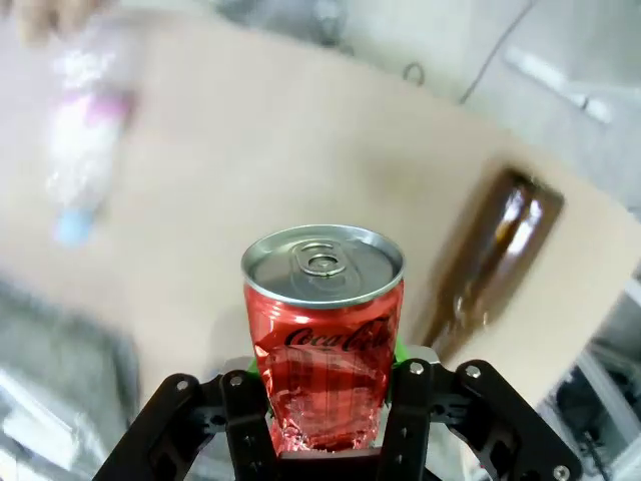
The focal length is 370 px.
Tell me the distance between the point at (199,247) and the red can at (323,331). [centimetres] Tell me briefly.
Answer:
Just about 19.5 centimetres.
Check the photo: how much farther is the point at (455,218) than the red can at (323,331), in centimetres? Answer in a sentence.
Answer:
My estimate is 15.4 centimetres.
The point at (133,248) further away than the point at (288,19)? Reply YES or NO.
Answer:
NO
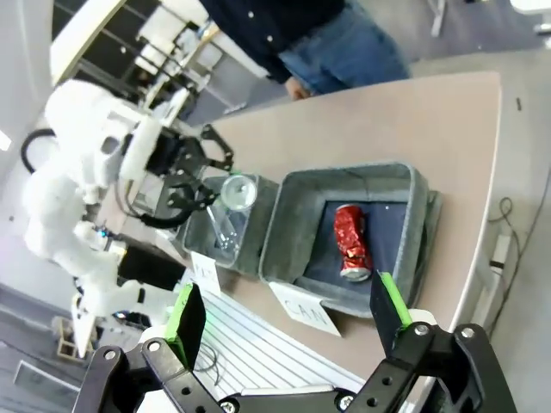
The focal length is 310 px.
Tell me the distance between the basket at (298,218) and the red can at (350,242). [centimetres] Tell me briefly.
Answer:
Just about 15.3 centimetres.
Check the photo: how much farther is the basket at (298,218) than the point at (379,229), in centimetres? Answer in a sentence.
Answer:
My estimate is 12.0 centimetres.
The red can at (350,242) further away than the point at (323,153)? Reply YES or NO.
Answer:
NO
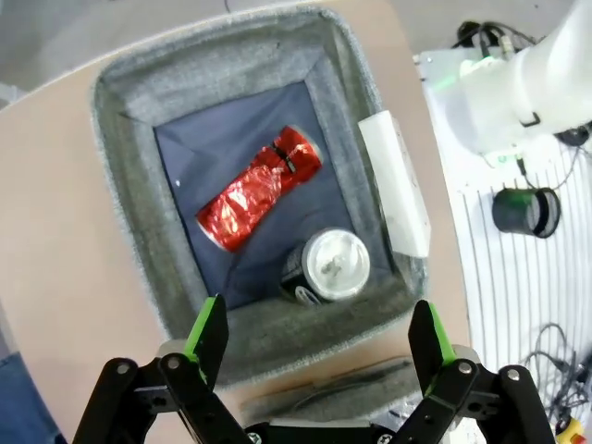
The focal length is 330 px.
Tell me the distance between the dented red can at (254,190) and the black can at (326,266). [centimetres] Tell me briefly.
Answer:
Just about 8.5 centimetres.
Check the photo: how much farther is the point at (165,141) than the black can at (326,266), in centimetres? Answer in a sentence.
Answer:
My estimate is 4.1 centimetres.
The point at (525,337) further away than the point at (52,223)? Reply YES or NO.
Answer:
YES
